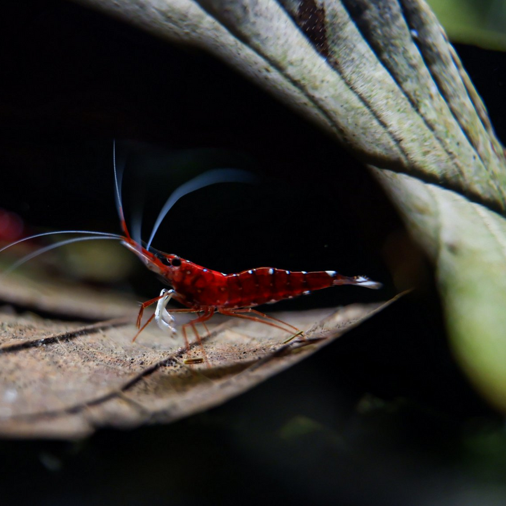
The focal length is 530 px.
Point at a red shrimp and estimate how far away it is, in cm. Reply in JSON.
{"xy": [208, 281], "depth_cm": 4.2}
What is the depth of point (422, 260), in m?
0.031
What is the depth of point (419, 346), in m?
0.029
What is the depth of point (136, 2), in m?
0.033
